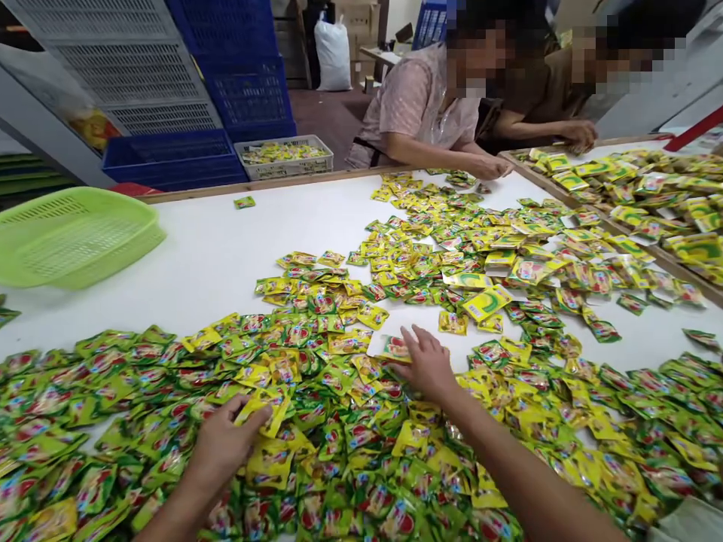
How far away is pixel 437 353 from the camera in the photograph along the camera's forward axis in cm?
41.0

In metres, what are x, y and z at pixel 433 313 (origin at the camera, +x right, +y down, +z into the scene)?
(0.163, 0.127, 0.535)

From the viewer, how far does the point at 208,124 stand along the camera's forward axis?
1.414 meters

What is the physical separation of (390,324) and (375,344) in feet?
0.208

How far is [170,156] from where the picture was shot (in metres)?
1.499

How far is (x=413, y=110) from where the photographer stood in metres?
0.669

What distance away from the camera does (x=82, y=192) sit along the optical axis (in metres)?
0.648

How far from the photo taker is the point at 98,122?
4.108ft

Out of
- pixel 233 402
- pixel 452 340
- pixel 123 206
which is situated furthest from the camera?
pixel 123 206

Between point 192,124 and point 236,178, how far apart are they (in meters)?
0.443

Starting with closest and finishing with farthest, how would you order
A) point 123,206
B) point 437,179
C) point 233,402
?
point 233,402 < point 123,206 < point 437,179

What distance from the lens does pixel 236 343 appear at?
0.454m

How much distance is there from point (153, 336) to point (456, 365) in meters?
0.614

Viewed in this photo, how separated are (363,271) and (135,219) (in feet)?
2.062

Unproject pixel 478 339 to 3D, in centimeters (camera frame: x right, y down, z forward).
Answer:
(24.9, 19.3, 50.4)

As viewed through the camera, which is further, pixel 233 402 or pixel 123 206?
pixel 123 206

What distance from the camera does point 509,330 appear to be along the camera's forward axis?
526 millimetres

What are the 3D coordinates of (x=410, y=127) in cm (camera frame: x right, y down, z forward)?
(14.4, -55.7, 69.7)

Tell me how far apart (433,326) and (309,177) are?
711 mm

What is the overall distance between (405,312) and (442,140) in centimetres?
83.2

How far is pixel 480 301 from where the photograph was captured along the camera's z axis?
0.521 meters

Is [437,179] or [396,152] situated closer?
[396,152]
